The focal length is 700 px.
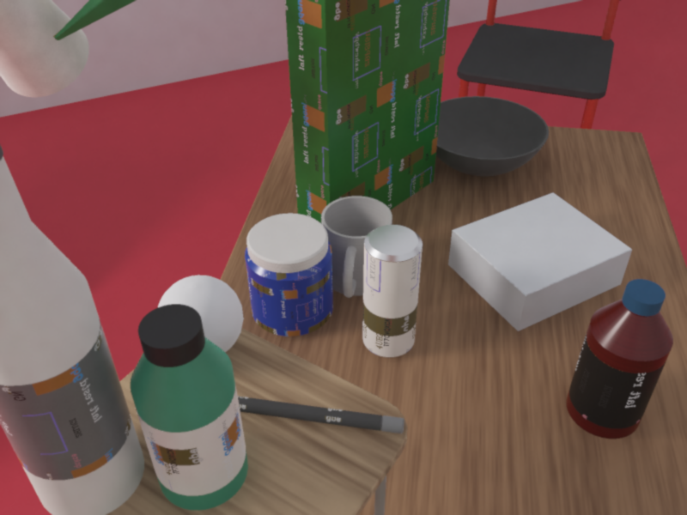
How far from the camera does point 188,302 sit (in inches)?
17.50

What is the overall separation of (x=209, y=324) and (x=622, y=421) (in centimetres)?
38.5

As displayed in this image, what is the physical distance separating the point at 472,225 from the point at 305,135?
21.2 centimetres

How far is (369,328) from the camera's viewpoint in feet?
2.271

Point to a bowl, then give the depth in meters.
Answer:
(488, 135), 1.025 meters

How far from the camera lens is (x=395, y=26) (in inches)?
29.31

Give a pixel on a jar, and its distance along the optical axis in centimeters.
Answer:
[289, 274], 67.8 centimeters

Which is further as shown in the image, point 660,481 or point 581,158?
point 581,158

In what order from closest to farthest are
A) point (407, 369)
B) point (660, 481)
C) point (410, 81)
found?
point (660, 481)
point (407, 369)
point (410, 81)

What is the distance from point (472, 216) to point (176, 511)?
1.947 feet

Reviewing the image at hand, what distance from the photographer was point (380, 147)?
82.4 cm

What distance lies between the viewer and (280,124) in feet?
9.227

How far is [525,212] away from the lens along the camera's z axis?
81.1 cm

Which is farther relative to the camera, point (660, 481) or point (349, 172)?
point (349, 172)

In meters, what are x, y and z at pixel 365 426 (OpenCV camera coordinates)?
(0.013, 0.103, 0.430)

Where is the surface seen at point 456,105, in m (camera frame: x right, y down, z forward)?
(0.164, -0.221, 1.022)

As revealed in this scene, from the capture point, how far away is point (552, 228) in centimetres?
78.7

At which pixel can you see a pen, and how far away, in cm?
(321,415), 43.3 cm

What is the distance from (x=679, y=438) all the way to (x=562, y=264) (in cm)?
20.1

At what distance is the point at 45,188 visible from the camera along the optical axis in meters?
2.474

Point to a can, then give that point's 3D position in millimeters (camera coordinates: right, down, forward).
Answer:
[391, 289], at (44, 30, 646)
